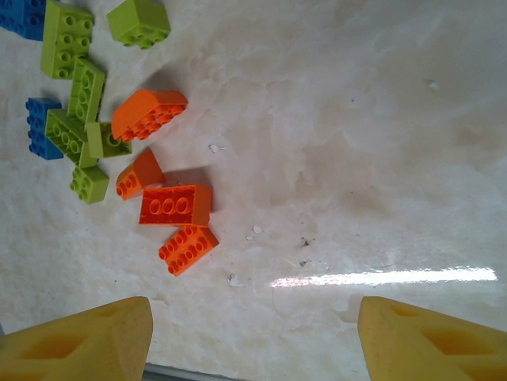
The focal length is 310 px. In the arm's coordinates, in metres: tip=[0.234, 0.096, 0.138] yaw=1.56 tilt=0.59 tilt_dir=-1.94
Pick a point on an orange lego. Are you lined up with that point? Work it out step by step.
Orange lego: at (141, 115)
Going straight down, the gripper lands at: (361, 204)
Gap right in the picture ≈ -0.161 m
Gap up in the picture ≈ 0.055 m
Picture right, in the arm's axes = (cos(yaw), sin(yaw)) = (cos(1.56), sin(1.56)) = (0.011, 1.000)
Picture up, in the arm's axes = (-sin(yaw), cos(yaw)) = (-1.000, 0.011)
Move = gap right × picture right + gap up × picture up = -0.161 × (0.011, 1.000) + 0.055 × (-1.000, 0.011) = (-0.057, -0.160) m
Goal = tip + move = (0.234, 0.096) + (-0.057, -0.160) = (0.177, -0.064) m
Distance to move = √((-0.057)² + (-0.160)²) = 0.170 m
Lined up (within 0.02 m)? 0.170 ≥ 0.02, so no
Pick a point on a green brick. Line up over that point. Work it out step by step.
Green brick: at (138, 21)
Going straight down, the gripper lands at: (361, 204)
Gap right in the picture ≈ -0.154 m
Gap up in the picture ≈ 0.120 m
Picture right, in the arm's axes = (cos(yaw), sin(yaw)) = (cos(1.56), sin(1.56)) = (0.011, 1.000)
Picture up, in the arm's axes = (-sin(yaw), cos(yaw)) = (-1.000, 0.011)
Move = gap right × picture right + gap up × picture up = -0.154 × (0.011, 1.000) + 0.120 × (-1.000, 0.011) = (-0.122, -0.153) m
Goal = tip + move = (0.234, 0.096) + (-0.122, -0.153) = (0.112, -0.057) m
Distance to move = √((-0.122)² + (-0.153)²) = 0.196 m
Lined up to begin with (within 0.02 m)? 0.196 ≥ 0.02, so no
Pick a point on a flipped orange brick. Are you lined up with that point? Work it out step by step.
Flipped orange brick: at (145, 172)
Going straight down, the gripper lands at: (361, 204)
Gap right in the picture ≈ -0.179 m
Gap up in the picture ≈ 0.007 m
Picture right, in the arm's axes = (cos(yaw), sin(yaw)) = (cos(1.56), sin(1.56)) = (0.011, 1.000)
Picture up, in the arm's axes = (-sin(yaw), cos(yaw)) = (-1.000, 0.011)
Move = gap right × picture right + gap up × picture up = -0.179 × (0.011, 1.000) + 0.007 × (-1.000, 0.011) = (-0.009, -0.179) m
Goal = tip + move = (0.234, 0.096) + (-0.009, -0.179) = (0.225, -0.083) m
Distance to move = √((-0.009)² + (-0.179)²) = 0.179 m
Lined up (within 0.02 m)? 0.179 ≥ 0.02, so no
